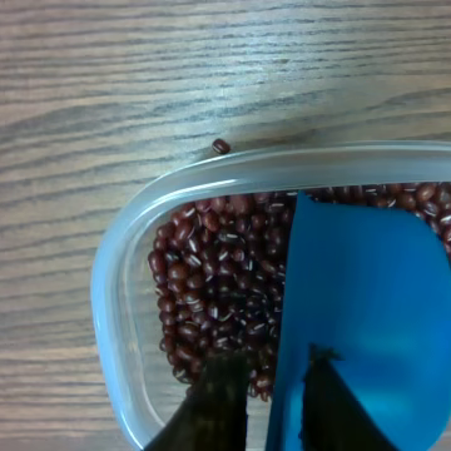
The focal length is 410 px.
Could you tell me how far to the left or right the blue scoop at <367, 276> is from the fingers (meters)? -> right 0.024 m
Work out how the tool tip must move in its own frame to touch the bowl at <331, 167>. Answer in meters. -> right 0.014 m; up 0.037 m; forward 0.043 m
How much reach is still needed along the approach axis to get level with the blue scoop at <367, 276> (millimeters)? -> 27 mm
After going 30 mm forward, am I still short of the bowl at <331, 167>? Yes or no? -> yes
